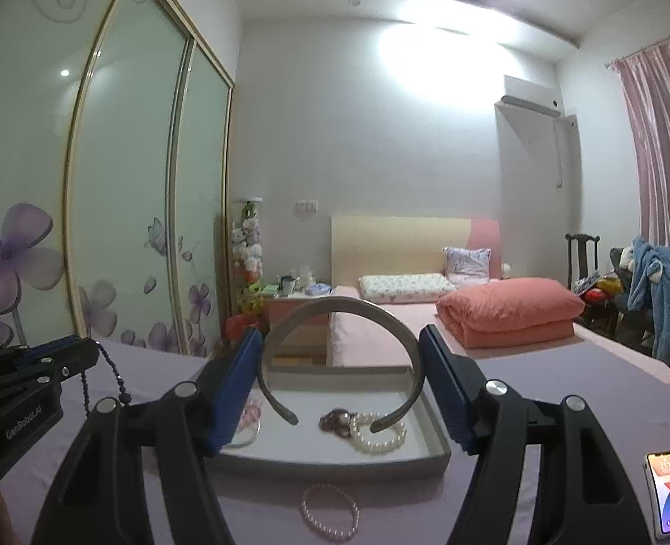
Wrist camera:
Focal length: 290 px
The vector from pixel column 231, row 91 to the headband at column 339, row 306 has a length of 2.623 m.
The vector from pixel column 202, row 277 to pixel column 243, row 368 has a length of 1.953 m.
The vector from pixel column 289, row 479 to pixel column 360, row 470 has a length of 0.071 m.
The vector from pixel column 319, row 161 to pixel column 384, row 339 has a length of 1.523 m.
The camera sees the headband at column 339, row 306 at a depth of 0.130 m.
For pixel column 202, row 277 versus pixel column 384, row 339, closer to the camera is pixel column 384, row 339.
